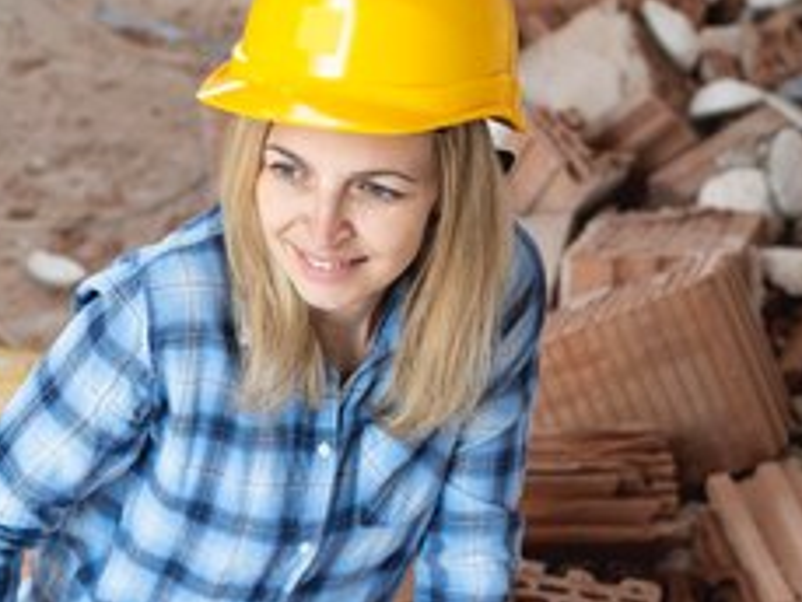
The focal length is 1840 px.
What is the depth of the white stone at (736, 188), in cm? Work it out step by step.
Edge pixels: (697, 196), (773, 205)
True size ≈ 19.5 cm
Size in the image = √((773 − 697)² + (205 − 196)²) = 77 px
Distance = focal length × true size ÷ size in the image = 1840 × 19.5 ÷ 77 = 466.0 cm
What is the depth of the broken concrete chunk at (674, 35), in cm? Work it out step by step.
Edge pixels: (647, 0), (695, 70)
True size ≈ 26.4 cm
Size in the image = √((695 − 647)² + (70 − 0)²) = 85 px
Distance = focal length × true size ÷ size in the image = 1840 × 26.4 ÷ 85 = 571.5 cm
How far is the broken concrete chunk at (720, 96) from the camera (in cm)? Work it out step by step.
Edge pixels: (688, 110), (762, 93)
True size ≈ 21.4 cm
Size in the image = √((762 − 688)² + (110 − 93)²) = 76 px
Distance = focal length × true size ÷ size in the image = 1840 × 21.4 ÷ 76 = 518.1 cm
